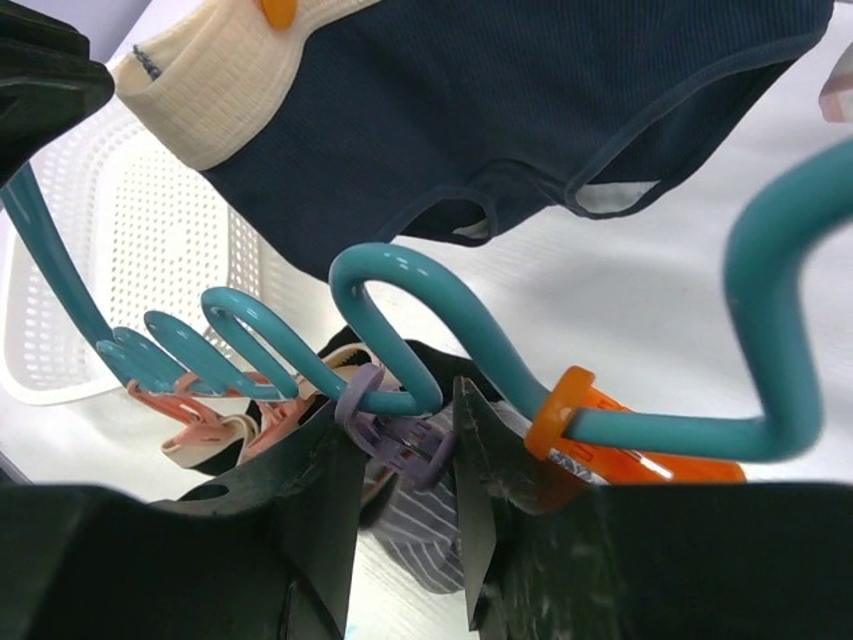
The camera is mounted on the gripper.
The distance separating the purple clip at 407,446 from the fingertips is 20mm.
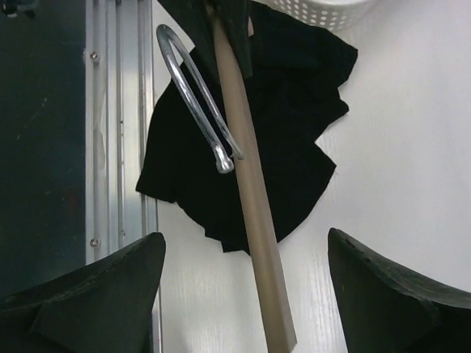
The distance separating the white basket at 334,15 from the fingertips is 306mm.
